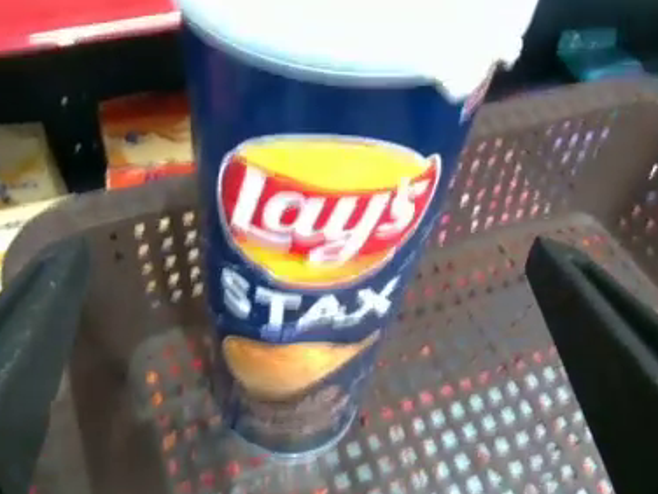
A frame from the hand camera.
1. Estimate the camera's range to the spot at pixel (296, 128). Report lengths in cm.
Estimated at 10.5 cm.
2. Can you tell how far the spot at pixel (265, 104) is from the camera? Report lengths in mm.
Somewhere near 103 mm.
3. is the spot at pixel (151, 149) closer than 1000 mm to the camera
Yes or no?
yes
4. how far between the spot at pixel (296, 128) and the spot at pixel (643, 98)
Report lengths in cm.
Estimated: 29.4 cm.
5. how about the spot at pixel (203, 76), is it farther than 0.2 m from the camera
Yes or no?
no
